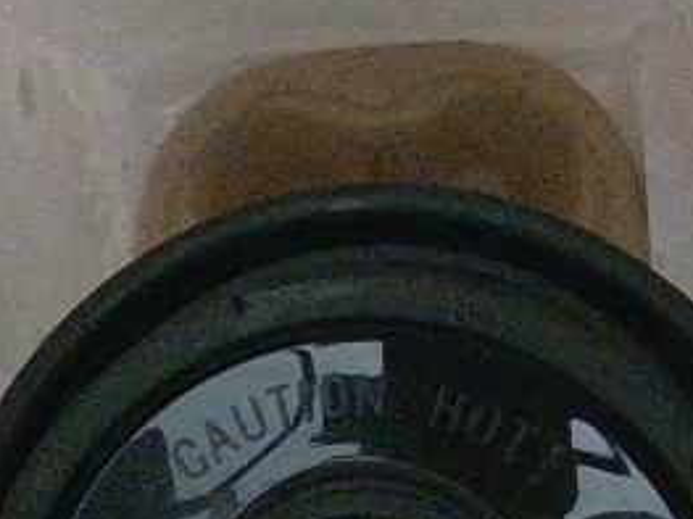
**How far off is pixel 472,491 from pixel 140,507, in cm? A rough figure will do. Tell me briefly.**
roughly 3 centimeters

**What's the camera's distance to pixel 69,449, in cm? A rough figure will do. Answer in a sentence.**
I'd say 9 centimeters.

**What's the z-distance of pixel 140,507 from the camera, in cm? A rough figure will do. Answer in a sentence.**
The depth is 9 centimeters.

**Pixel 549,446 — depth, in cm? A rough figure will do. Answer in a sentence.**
It's 9 centimeters away.

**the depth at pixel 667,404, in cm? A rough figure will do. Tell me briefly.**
Roughly 9 centimeters from the viewpoint.

